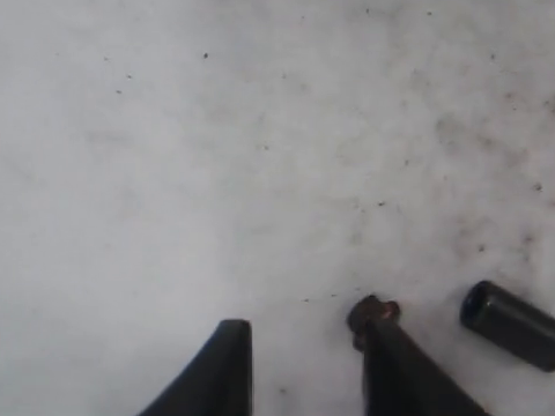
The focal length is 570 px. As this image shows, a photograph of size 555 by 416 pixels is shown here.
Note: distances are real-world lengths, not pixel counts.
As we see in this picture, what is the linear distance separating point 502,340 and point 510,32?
10.3cm

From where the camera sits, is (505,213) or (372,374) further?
(505,213)

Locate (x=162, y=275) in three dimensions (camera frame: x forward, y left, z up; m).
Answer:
(0.199, 0.039, -0.023)

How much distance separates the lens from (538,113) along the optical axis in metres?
0.19

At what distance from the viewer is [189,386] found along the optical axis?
0.09 m

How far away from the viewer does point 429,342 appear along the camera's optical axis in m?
0.20

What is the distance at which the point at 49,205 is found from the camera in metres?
0.20

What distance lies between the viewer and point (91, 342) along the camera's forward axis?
0.658ft

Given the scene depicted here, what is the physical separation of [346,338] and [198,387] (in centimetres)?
11.8

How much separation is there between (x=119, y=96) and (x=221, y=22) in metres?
0.04

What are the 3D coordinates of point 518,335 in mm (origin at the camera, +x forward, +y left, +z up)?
(184, -79, -42)

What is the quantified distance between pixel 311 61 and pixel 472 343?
0.11 m

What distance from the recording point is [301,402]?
20.2 cm

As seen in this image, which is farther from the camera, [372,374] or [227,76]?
[227,76]

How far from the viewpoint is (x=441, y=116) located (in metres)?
0.19

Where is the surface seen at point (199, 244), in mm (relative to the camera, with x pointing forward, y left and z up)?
(197, 27, -13)

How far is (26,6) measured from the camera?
0.632 feet

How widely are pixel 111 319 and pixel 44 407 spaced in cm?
3.8

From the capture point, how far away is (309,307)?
19.9cm

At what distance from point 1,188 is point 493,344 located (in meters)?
0.18
